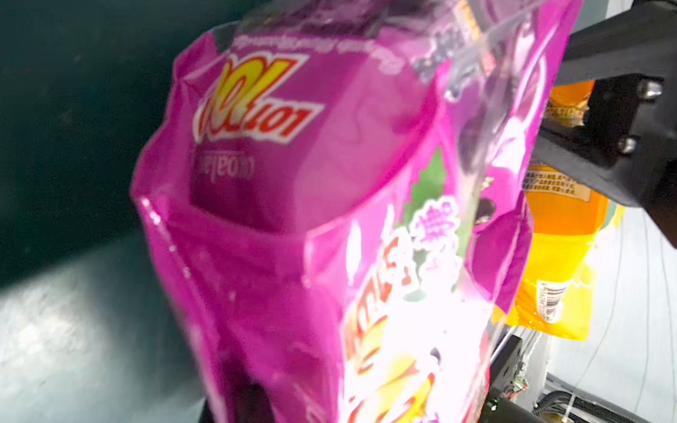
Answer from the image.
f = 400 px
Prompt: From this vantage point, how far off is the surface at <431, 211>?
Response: Close to 9.0 cm.

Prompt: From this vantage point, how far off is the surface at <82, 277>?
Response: Close to 9.7 cm.

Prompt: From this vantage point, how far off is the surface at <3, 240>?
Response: Close to 7.9 cm.

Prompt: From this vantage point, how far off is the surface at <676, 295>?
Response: Close to 63.0 cm.

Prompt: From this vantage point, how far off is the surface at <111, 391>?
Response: Close to 11.5 cm.

